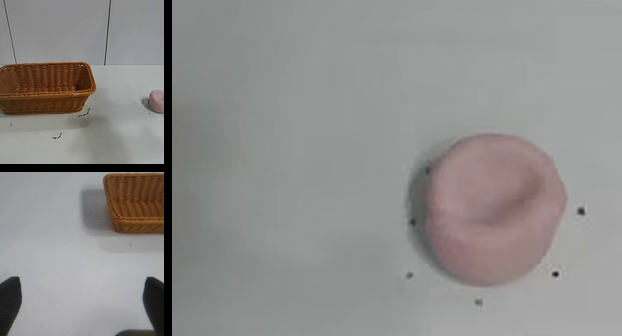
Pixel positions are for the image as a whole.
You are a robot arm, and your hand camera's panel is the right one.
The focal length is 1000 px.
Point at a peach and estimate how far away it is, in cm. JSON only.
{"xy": [487, 207], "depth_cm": 42.7}
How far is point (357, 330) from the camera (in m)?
0.441
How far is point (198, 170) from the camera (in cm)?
48.8
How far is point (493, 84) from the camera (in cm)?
50.1
